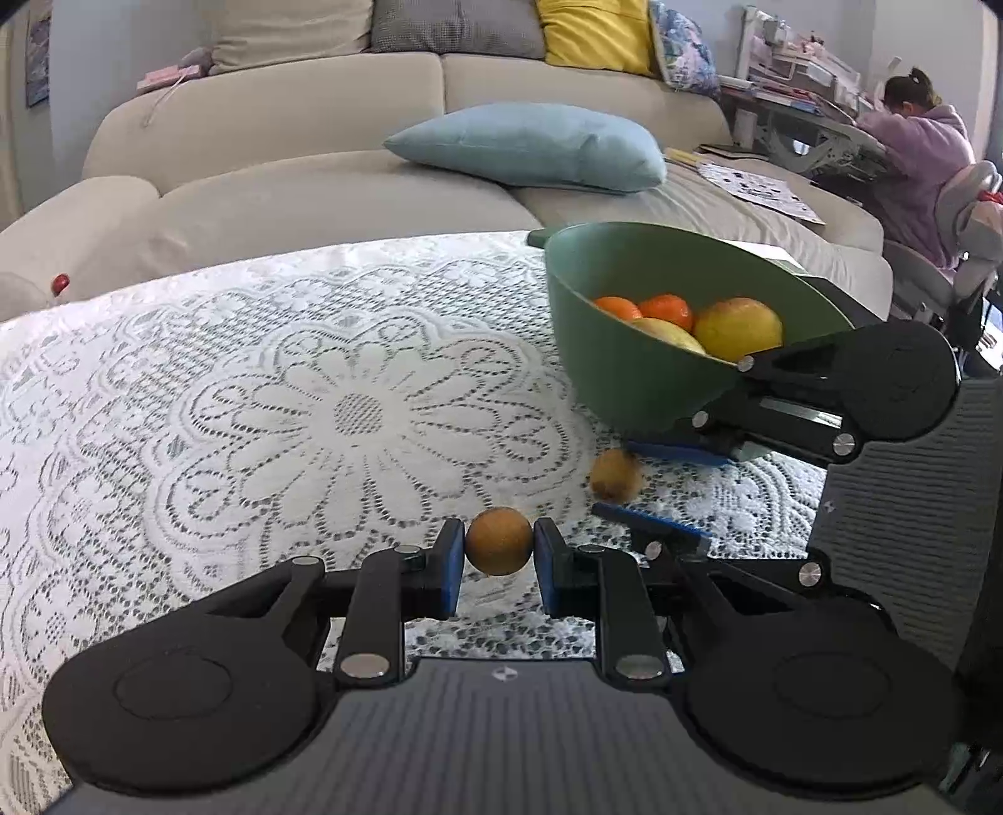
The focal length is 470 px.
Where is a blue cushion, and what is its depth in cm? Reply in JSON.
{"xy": [532, 150], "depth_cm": 63.4}
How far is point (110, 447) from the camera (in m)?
0.210
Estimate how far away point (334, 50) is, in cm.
86.3
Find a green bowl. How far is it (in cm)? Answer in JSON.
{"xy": [627, 377], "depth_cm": 20.2}
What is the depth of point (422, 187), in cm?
61.8
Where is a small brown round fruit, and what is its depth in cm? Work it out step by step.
Position in the image: (498, 550)
Opposite edges: (499, 506), (499, 575)
Size in the image = 575 - 506 = 69 px
True size ≈ 2.3 cm
Distance from the camera = focal length · true size / size in the image = 470 · 2.3 / 69 = 15.7 cm
